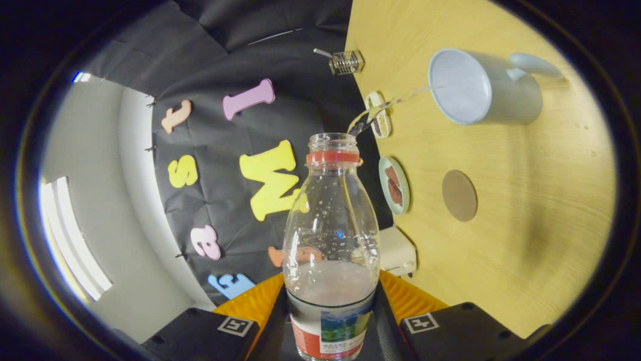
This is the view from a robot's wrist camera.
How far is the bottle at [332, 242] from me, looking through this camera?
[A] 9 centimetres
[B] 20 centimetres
A
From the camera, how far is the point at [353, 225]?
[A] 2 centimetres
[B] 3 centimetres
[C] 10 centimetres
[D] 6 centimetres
C
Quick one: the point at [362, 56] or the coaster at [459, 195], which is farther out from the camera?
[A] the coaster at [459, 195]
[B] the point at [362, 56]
B
